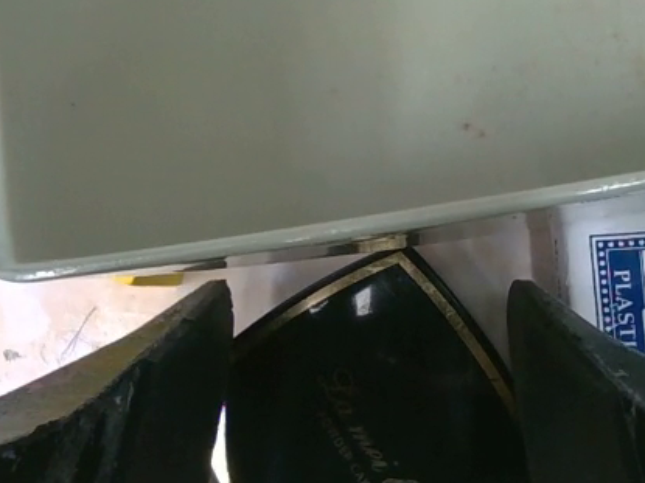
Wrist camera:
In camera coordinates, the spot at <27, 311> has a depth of 7.2 inches.
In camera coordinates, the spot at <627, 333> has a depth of 5.3 inches.
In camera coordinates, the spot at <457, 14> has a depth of 5.7 inches.
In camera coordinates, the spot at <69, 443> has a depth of 2.9 inches.
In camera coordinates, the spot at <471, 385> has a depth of 5.5 inches.
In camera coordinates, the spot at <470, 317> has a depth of 5.6 inches.
